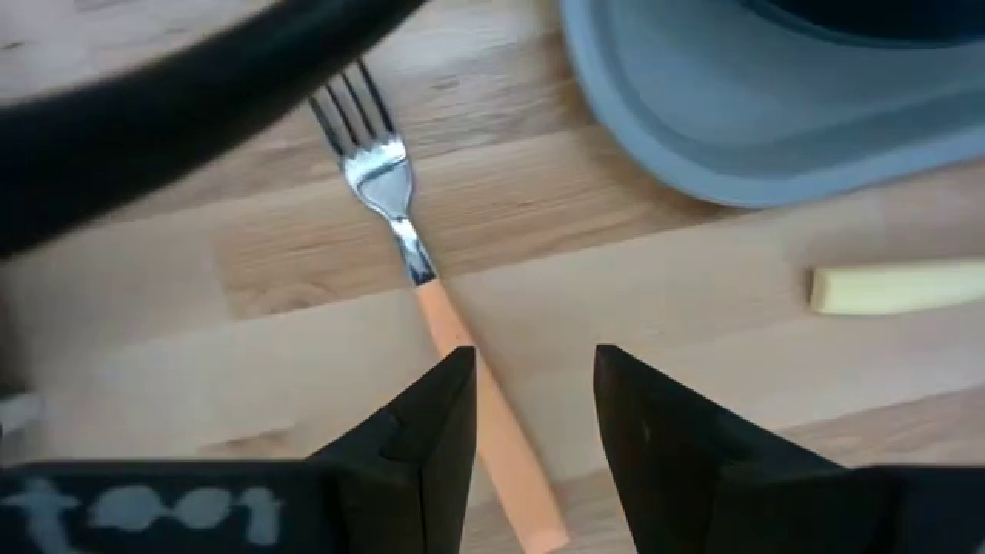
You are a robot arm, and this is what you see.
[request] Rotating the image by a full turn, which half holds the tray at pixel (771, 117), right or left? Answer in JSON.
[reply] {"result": "right"}
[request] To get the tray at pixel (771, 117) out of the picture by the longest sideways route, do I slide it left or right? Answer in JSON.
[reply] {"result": "left"}
